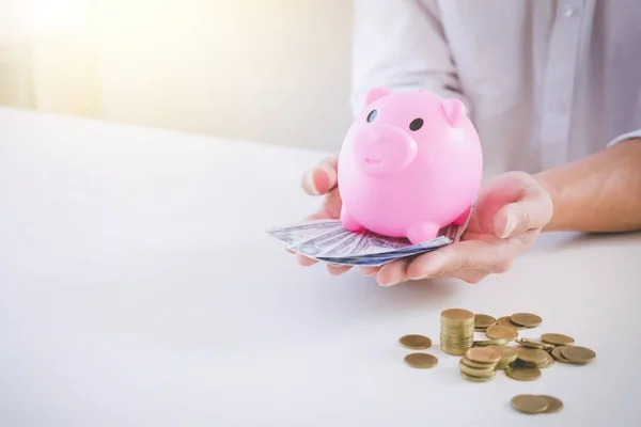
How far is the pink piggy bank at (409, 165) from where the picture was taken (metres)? 0.826 metres
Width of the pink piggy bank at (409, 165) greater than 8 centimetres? Yes
